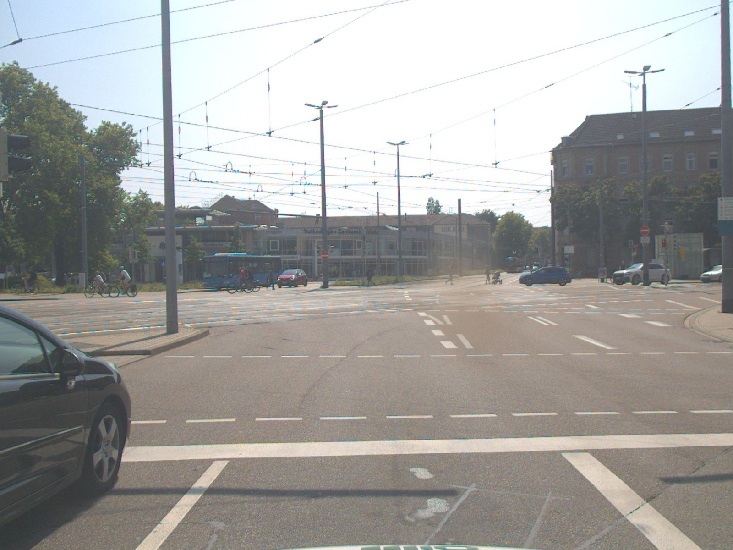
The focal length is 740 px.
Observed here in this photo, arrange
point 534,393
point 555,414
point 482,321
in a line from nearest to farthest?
point 555,414 → point 534,393 → point 482,321

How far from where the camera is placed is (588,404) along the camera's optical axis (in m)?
8.50

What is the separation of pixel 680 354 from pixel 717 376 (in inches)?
118

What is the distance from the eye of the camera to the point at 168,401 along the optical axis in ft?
28.6

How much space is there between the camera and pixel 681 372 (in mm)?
11446

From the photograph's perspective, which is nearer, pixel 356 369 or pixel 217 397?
pixel 217 397

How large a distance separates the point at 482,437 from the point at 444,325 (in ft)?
45.5

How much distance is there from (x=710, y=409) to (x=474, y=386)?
9.88 feet

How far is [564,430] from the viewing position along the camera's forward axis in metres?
7.06

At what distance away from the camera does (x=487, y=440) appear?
6742 mm

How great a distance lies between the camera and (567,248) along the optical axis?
255 ft

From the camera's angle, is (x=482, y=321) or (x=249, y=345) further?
(x=482, y=321)

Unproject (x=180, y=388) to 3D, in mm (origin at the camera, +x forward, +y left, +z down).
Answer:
(9827, 2460, 1429)

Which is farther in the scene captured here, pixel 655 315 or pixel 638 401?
pixel 655 315

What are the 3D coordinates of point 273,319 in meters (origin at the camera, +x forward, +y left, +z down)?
(22.74, 2.85, 1.31)

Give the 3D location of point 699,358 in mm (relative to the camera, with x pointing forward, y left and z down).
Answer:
(13402, -6077, 1446)

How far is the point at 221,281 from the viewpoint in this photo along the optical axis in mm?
63566

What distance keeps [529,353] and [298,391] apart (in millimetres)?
6188

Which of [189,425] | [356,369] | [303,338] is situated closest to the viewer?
[189,425]

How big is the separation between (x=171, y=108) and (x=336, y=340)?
245 inches

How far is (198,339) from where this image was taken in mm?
16335

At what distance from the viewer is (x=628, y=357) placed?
44.1 feet

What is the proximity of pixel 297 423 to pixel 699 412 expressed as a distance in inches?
176
